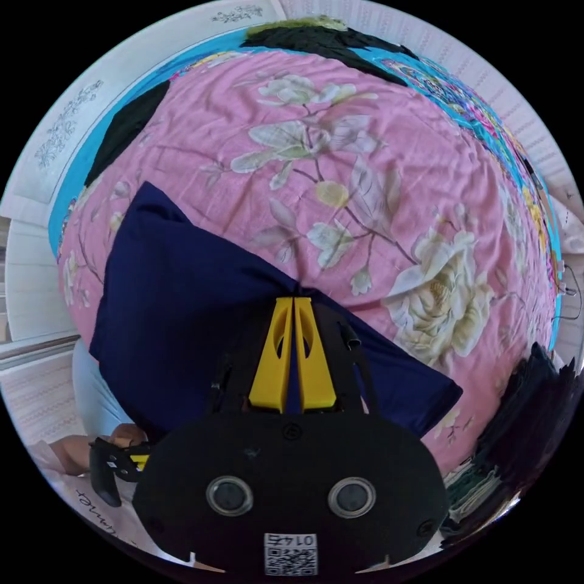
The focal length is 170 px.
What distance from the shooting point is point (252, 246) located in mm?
149

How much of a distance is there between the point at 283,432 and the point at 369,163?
22.2cm

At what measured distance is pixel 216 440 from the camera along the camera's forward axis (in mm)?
40

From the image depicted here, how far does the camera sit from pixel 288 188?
0.144 m

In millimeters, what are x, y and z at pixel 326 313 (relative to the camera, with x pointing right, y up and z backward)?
(22, -10, -101)

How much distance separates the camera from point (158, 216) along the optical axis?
13.9 centimetres

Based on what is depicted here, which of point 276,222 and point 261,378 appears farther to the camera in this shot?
point 276,222

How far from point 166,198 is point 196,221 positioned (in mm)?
55

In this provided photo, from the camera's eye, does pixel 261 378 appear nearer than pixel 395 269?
Yes

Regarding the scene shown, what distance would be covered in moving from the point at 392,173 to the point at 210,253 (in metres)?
0.203

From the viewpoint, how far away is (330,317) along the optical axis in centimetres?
9.7

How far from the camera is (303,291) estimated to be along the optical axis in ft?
0.484

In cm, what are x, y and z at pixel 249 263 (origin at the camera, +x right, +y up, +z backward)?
(-3.6, 2.9, -14.4)

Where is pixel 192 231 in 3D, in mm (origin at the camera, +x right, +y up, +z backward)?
(-94, 62, -142)

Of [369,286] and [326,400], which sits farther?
[369,286]

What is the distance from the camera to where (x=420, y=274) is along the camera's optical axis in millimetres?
142

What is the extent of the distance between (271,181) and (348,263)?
10.8cm

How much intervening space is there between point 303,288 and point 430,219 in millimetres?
156

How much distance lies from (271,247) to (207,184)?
10.4cm

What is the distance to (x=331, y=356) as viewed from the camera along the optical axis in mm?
75

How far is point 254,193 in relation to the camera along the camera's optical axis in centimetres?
14.6
